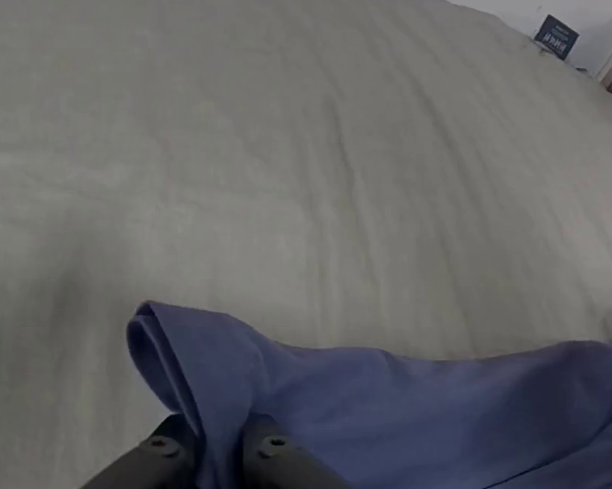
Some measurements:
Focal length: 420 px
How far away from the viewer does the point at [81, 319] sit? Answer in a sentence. It's roughly 20.5 cm from the lens.
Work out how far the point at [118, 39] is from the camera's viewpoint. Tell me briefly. 34.7 cm.
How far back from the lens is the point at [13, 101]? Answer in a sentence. It's roughly 26.0 cm from the lens.
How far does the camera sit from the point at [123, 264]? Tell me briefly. Roughly 23.2 cm.
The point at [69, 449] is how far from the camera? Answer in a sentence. It's about 16.8 cm away.
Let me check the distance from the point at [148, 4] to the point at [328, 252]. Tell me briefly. ~35.4 cm
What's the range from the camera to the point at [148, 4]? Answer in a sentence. The depth is 40.8 cm.
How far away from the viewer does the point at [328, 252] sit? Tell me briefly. Roughly 30.1 cm.
